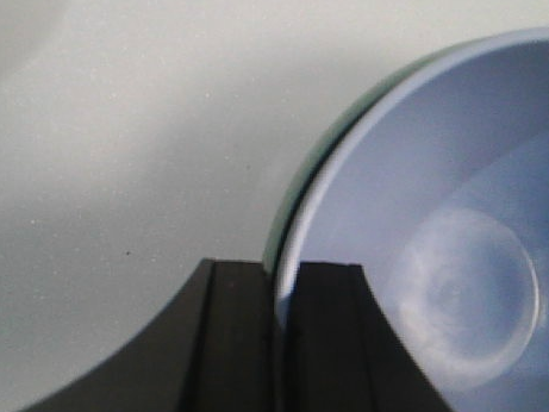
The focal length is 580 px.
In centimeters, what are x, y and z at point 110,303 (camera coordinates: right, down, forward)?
(-5.4, 3.2, 19.6)

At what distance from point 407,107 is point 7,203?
132 mm

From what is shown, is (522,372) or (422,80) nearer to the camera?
(422,80)

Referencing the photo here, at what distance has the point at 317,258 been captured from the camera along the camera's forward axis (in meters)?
0.152

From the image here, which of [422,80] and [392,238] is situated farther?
[392,238]

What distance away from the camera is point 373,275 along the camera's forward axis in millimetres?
171

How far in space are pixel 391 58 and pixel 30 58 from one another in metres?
0.121

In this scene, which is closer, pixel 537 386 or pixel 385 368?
pixel 385 368

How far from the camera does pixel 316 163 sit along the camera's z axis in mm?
134

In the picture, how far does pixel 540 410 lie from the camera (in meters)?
0.174

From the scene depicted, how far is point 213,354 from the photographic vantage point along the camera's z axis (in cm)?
8.7

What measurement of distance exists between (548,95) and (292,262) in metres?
0.084

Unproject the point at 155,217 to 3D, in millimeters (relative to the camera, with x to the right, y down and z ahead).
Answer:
(-40, 4, 196)

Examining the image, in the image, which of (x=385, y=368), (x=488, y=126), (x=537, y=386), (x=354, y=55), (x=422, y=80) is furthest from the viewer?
(x=354, y=55)

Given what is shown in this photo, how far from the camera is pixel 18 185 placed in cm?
19.3

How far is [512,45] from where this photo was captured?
12.8 cm

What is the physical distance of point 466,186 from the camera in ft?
0.563

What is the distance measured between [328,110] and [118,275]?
90 millimetres

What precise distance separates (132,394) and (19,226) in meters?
0.139

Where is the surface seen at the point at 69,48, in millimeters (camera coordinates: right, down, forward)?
(-68, -52, 193)

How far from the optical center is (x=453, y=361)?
180 mm

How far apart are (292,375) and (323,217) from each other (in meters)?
0.064

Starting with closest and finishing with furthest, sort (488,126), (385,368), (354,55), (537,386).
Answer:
(385,368), (488,126), (537,386), (354,55)
